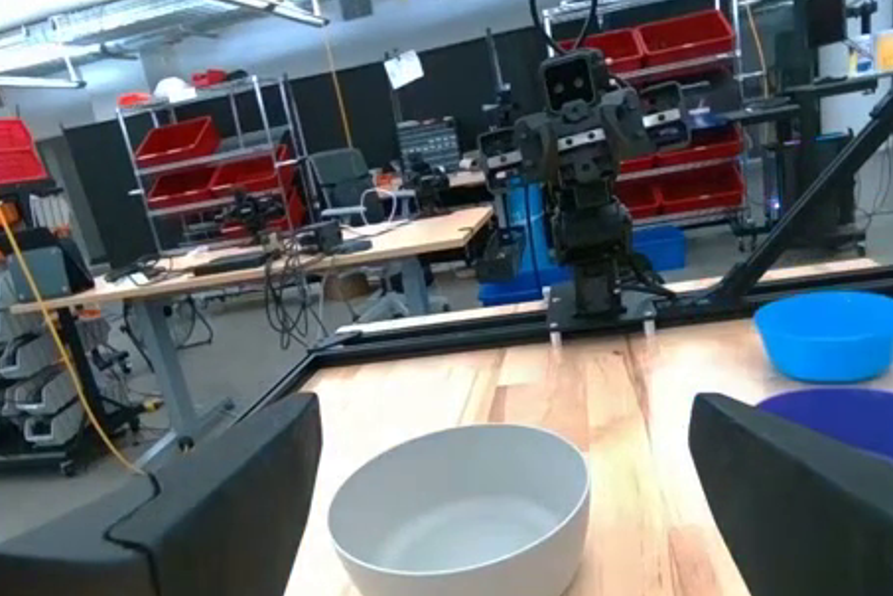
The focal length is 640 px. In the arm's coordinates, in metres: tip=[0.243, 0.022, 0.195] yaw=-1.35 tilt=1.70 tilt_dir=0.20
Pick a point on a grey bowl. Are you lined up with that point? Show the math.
Grey bowl: pixel (458, 523)
Where the gripper would land if it went straight down: below the picture
Gap right in the picture ≈ -0.038 m
Gap up in the picture ≈ 0.304 m
Picture right, in the arm's axes = (cos(yaw), sin(yaw)) = (cos(-1.35), sin(-1.35)) = (0.219, -0.976)
Picture up, in the arm's axes = (-sin(yaw), cos(yaw)) = (0.976, 0.219)
Move = gap right * picture right + gap up * picture up = -0.038 * (0.219, -0.976) + 0.304 * (0.976, 0.219) = (0.288, 0.104) m
Goal = tip + move = (0.243, 0.022) + (0.288, 0.104) = (0.531, 0.126) m
Length of the move = sqrt(0.288^2 + 0.104^2) = 0.306 m
Lined up (within 0.02 m)? 0.306 >= 0.02, so no
